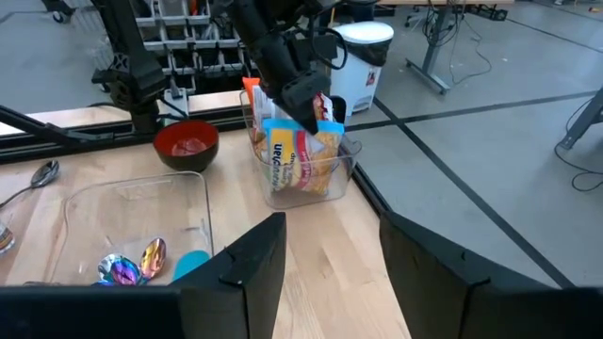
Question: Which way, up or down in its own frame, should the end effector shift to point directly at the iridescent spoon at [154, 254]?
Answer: down

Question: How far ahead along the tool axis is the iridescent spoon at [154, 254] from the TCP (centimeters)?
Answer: 25 centimeters

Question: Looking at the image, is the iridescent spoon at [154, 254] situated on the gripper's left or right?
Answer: left

